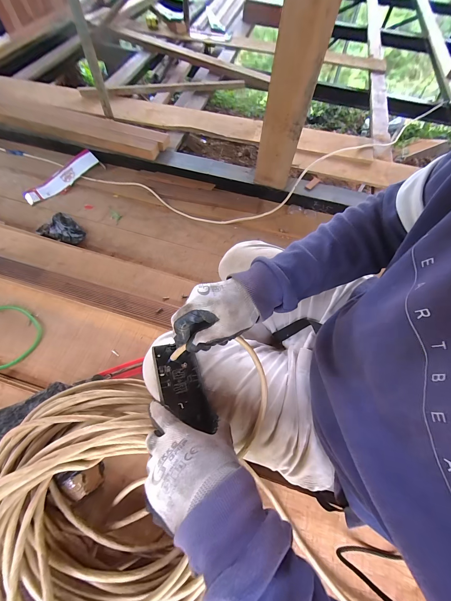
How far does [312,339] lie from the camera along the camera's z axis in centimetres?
42.6

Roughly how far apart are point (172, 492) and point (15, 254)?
99.2cm

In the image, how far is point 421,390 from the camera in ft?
0.634

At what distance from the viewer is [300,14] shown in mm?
607

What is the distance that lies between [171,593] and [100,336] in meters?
0.441

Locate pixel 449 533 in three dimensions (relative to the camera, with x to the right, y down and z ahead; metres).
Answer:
(0.146, 0.153, 0.156)

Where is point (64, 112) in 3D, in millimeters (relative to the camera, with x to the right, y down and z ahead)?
(-800, -935, 1186)

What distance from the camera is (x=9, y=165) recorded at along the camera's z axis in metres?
1.169

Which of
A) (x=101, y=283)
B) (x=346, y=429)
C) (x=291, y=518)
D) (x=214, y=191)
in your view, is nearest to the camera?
(x=346, y=429)

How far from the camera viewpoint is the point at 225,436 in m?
0.289

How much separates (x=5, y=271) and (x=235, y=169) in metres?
0.931

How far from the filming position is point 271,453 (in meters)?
0.344

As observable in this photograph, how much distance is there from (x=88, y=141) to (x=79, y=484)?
133.0cm

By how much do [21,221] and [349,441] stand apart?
4.605 ft

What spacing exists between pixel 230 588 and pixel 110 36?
2960 millimetres

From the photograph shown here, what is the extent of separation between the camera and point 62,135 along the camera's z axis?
1.134 meters

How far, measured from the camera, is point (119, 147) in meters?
1.089

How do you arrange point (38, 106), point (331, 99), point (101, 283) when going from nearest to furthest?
1. point (101, 283)
2. point (38, 106)
3. point (331, 99)

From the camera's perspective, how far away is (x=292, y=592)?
0.179 meters

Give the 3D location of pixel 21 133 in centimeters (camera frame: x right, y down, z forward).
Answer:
(-101.4, -83.0, 118.7)

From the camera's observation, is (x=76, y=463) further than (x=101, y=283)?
No

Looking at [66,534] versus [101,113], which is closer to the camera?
[66,534]

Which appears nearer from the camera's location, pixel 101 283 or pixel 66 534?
pixel 66 534
